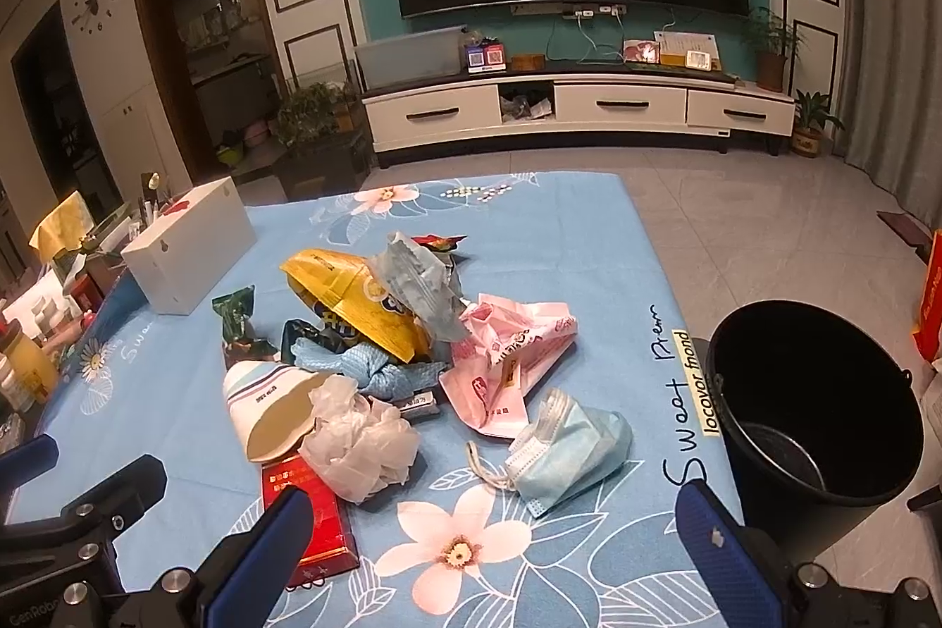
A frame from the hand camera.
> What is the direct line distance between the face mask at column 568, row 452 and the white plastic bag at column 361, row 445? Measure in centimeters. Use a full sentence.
The distance from the face mask at column 568, row 452 to the white plastic bag at column 361, row 445 is 12.1 cm.
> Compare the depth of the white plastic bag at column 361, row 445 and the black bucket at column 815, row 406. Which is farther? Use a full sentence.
For the white plastic bag at column 361, row 445 versus the black bucket at column 815, row 406, the deeper object is the black bucket.
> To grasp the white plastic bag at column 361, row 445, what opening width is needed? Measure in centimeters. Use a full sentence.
The width across the white plastic bag at column 361, row 445 works out to 7.9 cm.
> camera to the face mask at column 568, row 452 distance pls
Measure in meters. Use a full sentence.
The camera sees the face mask at column 568, row 452 at a depth of 0.248 m.
